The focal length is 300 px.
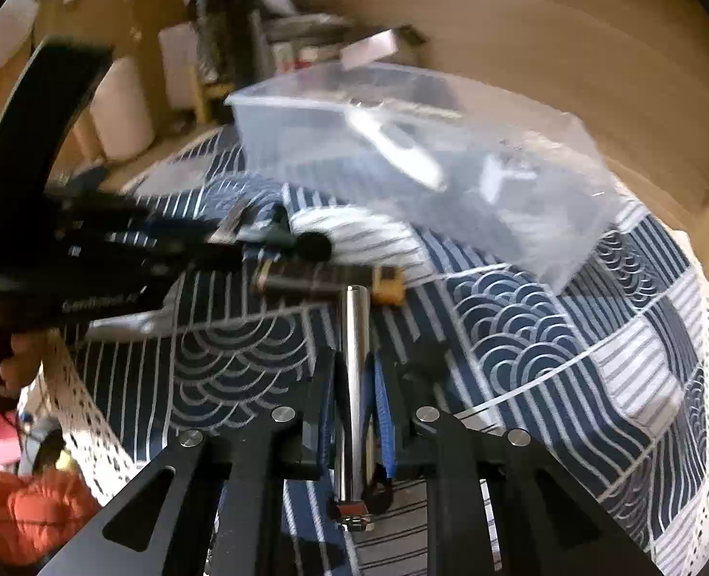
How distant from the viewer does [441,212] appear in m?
0.168

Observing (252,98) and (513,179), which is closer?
(513,179)

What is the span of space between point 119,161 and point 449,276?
451mm

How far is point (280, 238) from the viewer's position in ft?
0.534

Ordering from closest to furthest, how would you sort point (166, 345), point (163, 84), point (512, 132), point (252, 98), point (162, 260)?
1. point (162, 260)
2. point (166, 345)
3. point (252, 98)
4. point (512, 132)
5. point (163, 84)

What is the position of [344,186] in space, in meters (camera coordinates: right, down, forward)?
(-0.007, -0.068, 0.191)

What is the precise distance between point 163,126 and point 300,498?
1.646 feet

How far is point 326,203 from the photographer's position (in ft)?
0.662

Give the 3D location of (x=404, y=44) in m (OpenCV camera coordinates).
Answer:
(0.060, -0.293, 0.267)

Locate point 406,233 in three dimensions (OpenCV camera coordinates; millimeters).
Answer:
(32, -34, 183)

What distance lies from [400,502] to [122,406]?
0.461ft

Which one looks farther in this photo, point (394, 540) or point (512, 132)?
point (512, 132)

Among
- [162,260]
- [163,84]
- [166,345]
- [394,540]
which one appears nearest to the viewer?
[394,540]

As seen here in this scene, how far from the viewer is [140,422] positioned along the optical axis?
0.107m

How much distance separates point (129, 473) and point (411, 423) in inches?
5.17

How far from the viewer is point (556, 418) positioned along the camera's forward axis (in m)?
0.109

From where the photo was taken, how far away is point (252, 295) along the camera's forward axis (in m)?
0.157

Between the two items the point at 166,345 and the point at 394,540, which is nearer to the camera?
the point at 394,540

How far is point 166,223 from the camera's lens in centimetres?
15.2

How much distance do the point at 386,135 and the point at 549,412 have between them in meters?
0.165

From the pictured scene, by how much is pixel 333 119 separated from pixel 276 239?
0.254ft

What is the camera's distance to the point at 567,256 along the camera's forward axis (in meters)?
0.137

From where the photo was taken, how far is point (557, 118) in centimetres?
19.1
